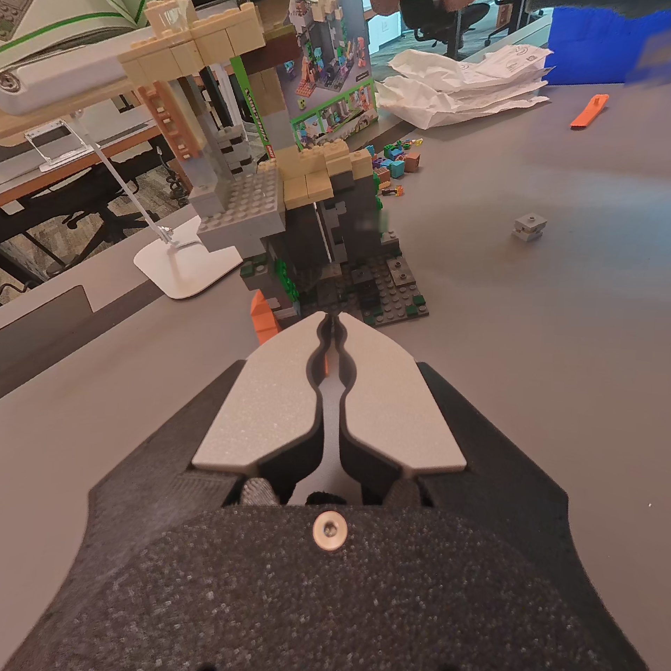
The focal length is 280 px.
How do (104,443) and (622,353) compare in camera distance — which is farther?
(104,443)

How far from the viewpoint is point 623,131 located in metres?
0.31

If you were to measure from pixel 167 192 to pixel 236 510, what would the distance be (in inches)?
131.27

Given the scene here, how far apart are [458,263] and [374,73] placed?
16.457 feet

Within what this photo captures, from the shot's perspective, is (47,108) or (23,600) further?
(47,108)

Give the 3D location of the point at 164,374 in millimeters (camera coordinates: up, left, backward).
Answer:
(-32, 139, -230)

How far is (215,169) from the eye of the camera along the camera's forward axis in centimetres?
16.6

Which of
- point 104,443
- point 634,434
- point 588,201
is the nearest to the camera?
point 634,434

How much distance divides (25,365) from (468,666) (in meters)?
0.40

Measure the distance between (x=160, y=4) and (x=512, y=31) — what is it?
430.8 centimetres

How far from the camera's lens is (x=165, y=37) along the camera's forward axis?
12.6cm

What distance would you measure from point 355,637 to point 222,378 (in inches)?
2.65

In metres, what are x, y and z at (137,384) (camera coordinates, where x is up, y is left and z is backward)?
(-0.040, 0.161, -0.229)

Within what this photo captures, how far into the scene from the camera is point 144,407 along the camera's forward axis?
0.21 metres

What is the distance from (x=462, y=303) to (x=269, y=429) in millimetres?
183

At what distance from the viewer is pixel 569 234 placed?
0.23 metres

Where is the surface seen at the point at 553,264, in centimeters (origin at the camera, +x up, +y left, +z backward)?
(5.4, -16.5, -21.4)

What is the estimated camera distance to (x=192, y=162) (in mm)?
159

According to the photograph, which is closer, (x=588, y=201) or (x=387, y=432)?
(x=387, y=432)

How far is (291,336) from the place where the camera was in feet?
0.35

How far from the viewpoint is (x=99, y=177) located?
51.28 inches

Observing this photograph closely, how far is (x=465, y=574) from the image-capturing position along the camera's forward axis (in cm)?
4.4

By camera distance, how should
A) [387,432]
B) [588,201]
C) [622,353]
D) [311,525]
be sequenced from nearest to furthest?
1. [311,525]
2. [387,432]
3. [622,353]
4. [588,201]
